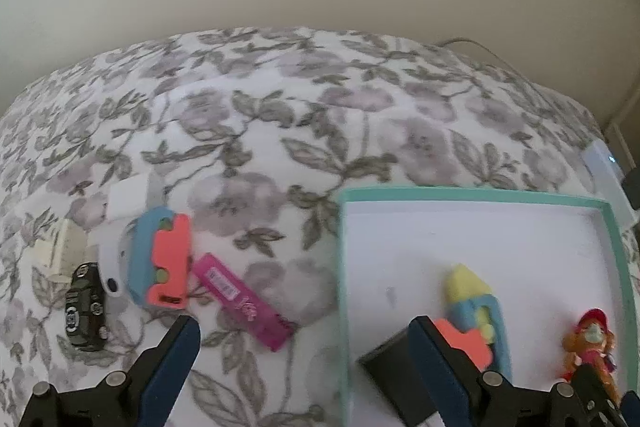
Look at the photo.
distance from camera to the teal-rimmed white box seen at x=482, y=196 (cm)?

18.1 cm

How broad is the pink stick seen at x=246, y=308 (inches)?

0.9 in

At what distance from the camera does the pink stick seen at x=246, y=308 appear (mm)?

176 mm

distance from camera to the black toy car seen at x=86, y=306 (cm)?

17.0 cm

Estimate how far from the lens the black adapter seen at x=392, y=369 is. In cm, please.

13.7 cm

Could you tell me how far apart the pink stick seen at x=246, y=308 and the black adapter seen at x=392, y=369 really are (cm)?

9.5 cm

